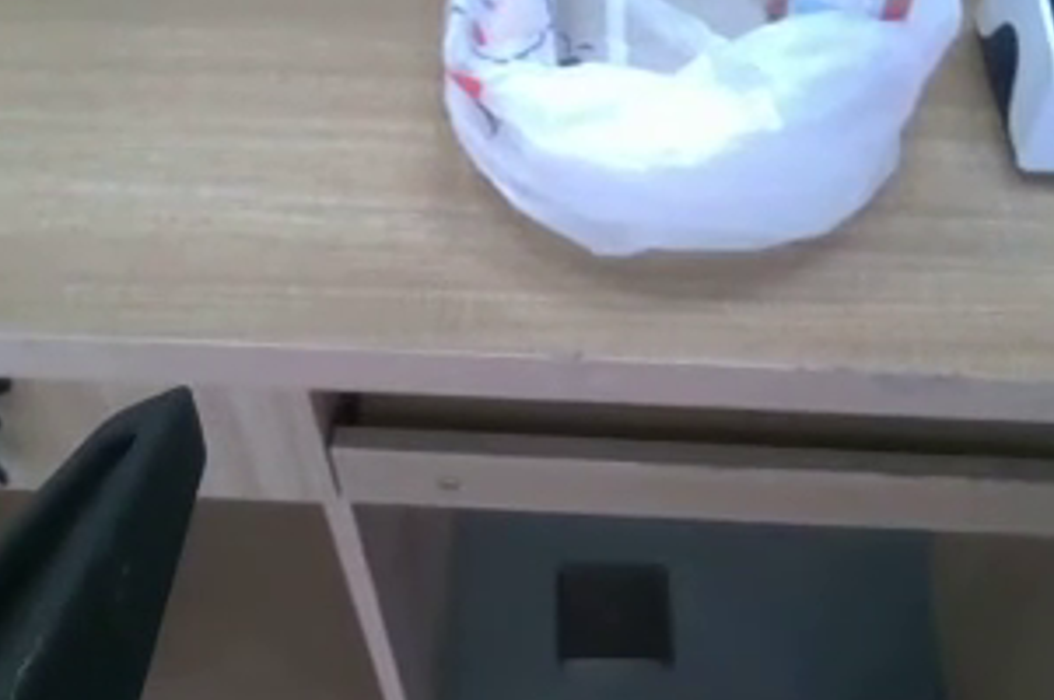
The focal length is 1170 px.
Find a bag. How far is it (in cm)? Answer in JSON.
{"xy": [681, 127], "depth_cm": 43.0}
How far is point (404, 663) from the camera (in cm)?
85.2
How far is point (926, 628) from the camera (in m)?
1.183
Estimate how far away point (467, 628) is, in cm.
118.1
